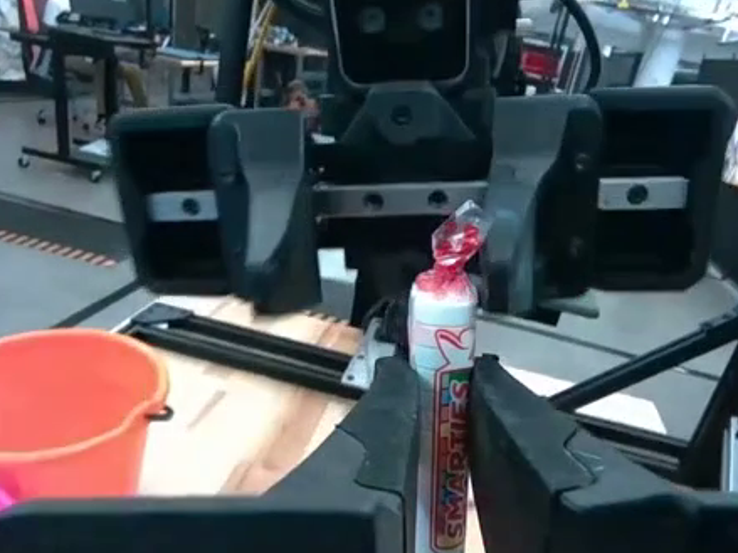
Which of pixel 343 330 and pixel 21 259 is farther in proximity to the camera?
pixel 21 259

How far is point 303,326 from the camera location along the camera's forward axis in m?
0.825

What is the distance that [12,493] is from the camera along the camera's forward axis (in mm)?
369

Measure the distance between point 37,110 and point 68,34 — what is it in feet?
6.613

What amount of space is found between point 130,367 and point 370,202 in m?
0.396

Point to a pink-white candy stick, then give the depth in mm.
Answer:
(442, 323), 99 mm

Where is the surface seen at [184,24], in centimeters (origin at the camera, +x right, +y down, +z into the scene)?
(-153.3, -209.6, 461.5)

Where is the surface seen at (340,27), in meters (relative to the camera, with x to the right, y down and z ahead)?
(-0.009, -0.079, 0.176)

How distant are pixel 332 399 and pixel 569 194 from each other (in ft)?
1.857

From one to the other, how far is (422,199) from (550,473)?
0.389 ft

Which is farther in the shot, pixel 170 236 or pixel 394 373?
pixel 170 236

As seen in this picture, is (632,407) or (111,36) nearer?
(632,407)

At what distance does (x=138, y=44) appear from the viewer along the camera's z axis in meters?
3.852

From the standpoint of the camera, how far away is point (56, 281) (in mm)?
2540

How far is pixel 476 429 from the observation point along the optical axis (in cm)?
9.2

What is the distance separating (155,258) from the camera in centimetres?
18.4

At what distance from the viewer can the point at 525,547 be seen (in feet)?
0.230

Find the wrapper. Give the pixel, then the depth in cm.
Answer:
(437,459), 10.3 cm

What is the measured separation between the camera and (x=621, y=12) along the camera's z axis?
471.6 centimetres
